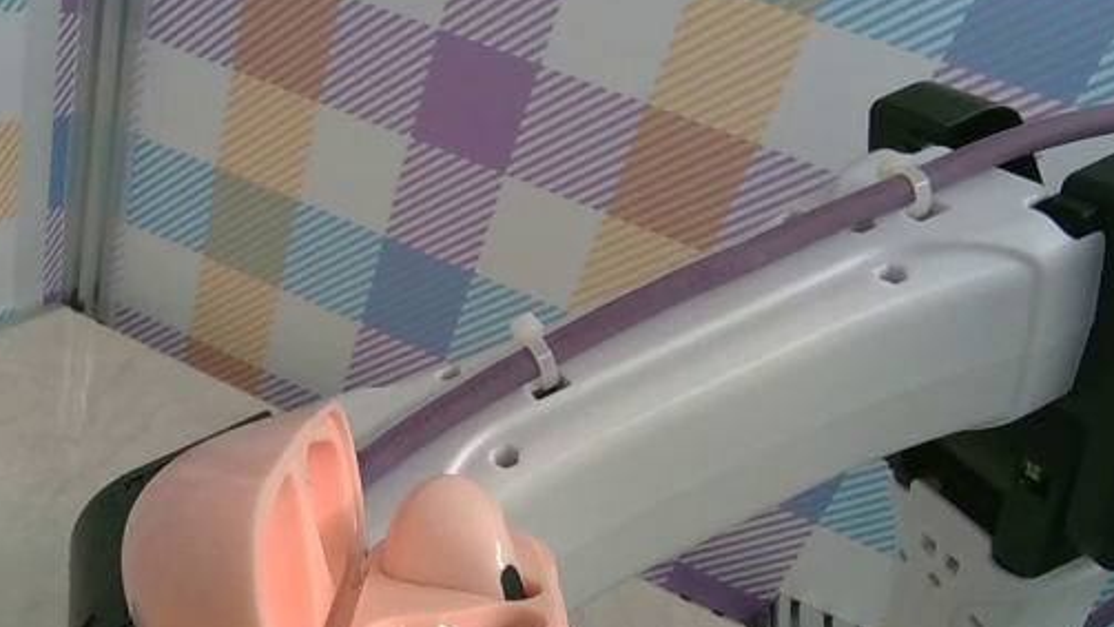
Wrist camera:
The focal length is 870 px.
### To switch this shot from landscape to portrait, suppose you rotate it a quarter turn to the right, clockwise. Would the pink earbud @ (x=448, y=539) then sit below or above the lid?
Below

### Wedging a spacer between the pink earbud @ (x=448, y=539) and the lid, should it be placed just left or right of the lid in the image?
Right

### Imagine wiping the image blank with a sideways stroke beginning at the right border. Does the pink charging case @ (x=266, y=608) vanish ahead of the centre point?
No

